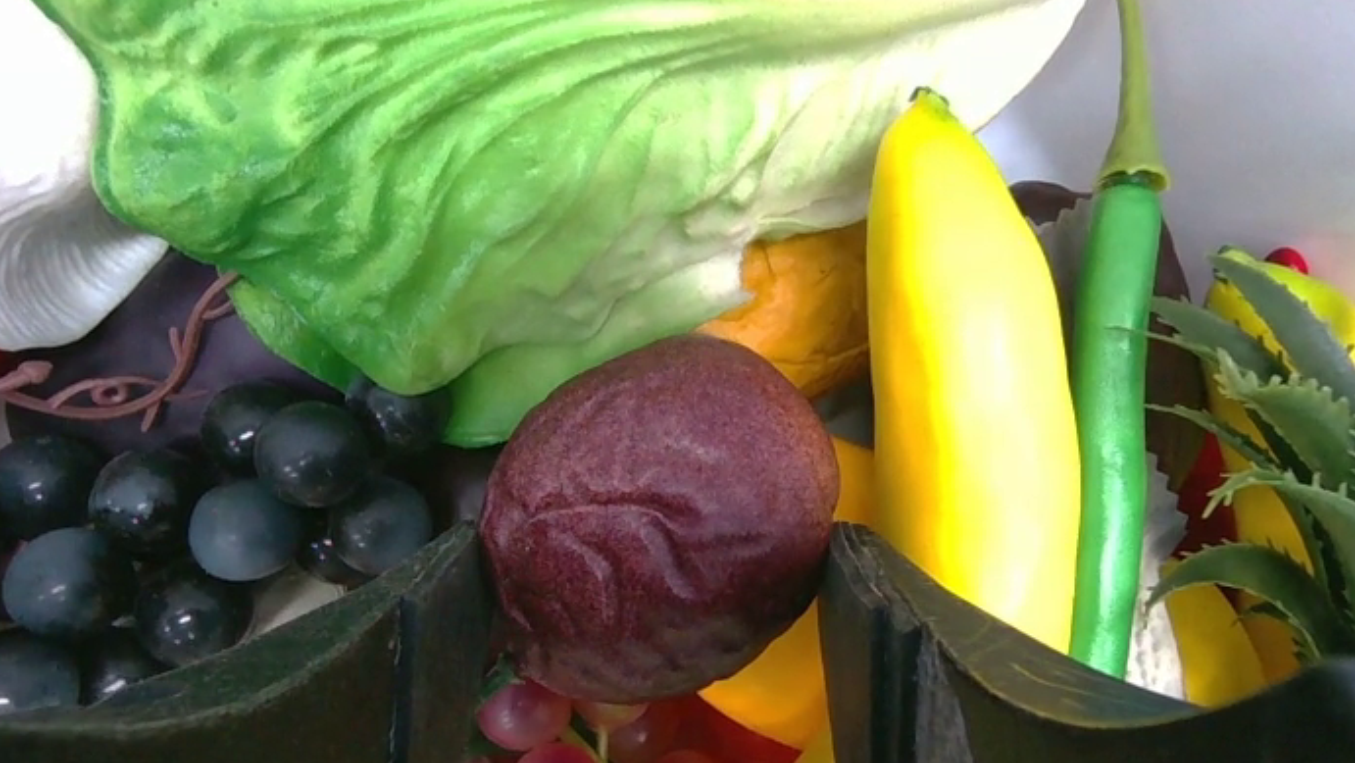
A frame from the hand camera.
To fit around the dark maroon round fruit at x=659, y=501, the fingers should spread 5.5 centimetres.
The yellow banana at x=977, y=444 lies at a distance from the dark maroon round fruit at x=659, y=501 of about 5.0 centimetres.
